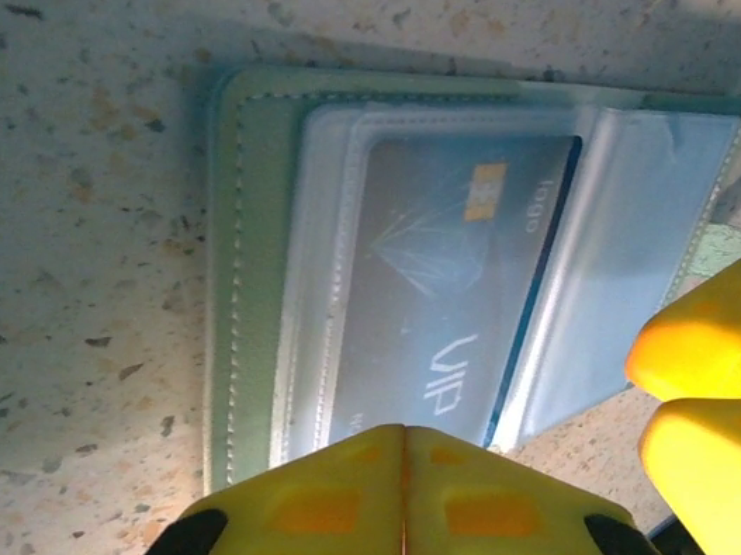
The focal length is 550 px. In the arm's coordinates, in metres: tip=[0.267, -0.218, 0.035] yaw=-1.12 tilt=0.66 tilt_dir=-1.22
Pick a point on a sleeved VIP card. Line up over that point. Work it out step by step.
Sleeved VIP card: pixel (452, 298)
Going straight down, the gripper lands at: (355, 403)
Gap right in the image ≈ 0.022 m
Gap up in the image ≈ 0.015 m
Image right, in the arm's axes = (cos(yaw), sin(yaw)) = (cos(-1.12), sin(-1.12)) = (0.436, -0.900)
Image up, in the arm's axes = (-sin(yaw), cos(yaw)) = (0.900, 0.436)
Move = gap right × image right + gap up × image up = 0.022 × (0.436, -0.900) + 0.015 × (0.900, 0.436) = (0.023, -0.013) m
Target = tip + move = (0.267, -0.218) + (0.023, -0.013) = (0.290, -0.231) m
Length of the move = √(0.023² + (-0.013)²) = 0.026 m
Already lined up (within 0.02 m)? 0.026 ≥ 0.02, so no
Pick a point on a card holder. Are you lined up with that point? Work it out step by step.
Card holder: pixel (249, 284)
Going straight down, the gripper lands at: (355, 403)
Gap right in the image ≈ -0.016 m
Gap up in the image ≈ 0.032 m
Image right, in the arm's axes = (cos(yaw), sin(yaw)) = (cos(-1.12), sin(-1.12)) = (0.436, -0.900)
Image up, in the arm's axes = (-sin(yaw), cos(yaw)) = (0.900, 0.436)
Move = gap right × image right + gap up × image up = -0.016 × (0.436, -0.900) + 0.032 × (0.900, 0.436) = (0.022, 0.028) m
Target = tip + move = (0.267, -0.218) + (0.022, 0.028) = (0.289, -0.190) m
Length of the move = √(0.022² + 0.028²) = 0.036 m
Lined up (within 0.02 m)? 0.036 ≥ 0.02, so no
